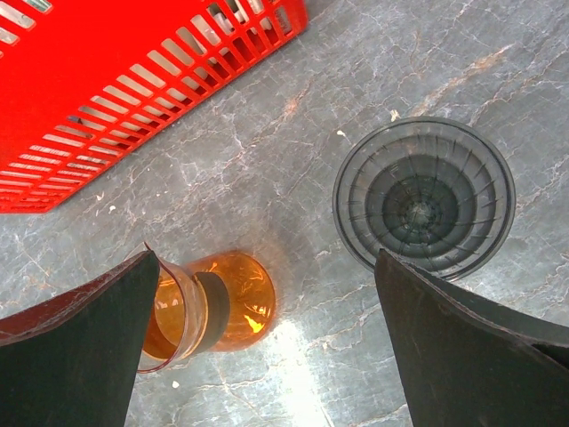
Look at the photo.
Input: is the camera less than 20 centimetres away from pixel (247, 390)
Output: no
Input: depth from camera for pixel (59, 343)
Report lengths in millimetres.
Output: 78 millimetres
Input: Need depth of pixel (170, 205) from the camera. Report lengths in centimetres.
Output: 39.9 centimetres
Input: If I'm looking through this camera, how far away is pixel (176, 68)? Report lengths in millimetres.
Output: 326 millimetres
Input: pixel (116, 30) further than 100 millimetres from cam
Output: yes
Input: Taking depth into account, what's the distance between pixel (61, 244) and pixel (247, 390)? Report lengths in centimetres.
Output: 28.3 centimetres
